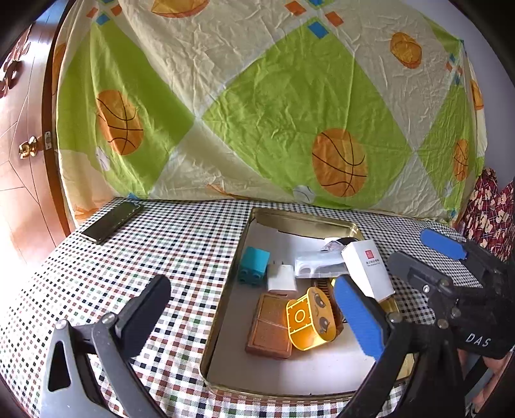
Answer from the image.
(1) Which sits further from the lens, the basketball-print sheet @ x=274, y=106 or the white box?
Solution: the basketball-print sheet
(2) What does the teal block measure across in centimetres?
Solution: 3.3 centimeters
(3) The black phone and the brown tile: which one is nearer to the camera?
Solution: the brown tile
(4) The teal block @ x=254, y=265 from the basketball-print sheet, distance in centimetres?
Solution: 30.1 centimeters
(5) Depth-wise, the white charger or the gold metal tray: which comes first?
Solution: the gold metal tray
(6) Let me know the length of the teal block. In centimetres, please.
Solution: 4.8 centimeters
